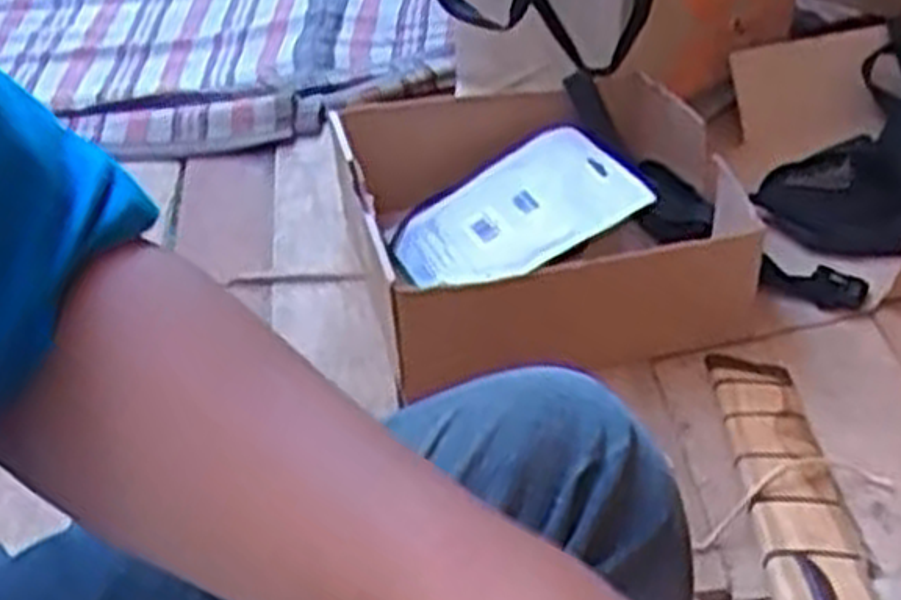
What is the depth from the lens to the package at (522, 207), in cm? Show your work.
Edges: (408, 281), (616, 157)
Actual size across the line of sight ≈ 19.3 cm
Size in pixels = √((616 − 408)² + (281 − 157)²) = 242 px
Focal length ≈ 1220 px
Depth = focal length × actual size / size in pixels = 1220 × 19.3 / 242 = 97.3 cm
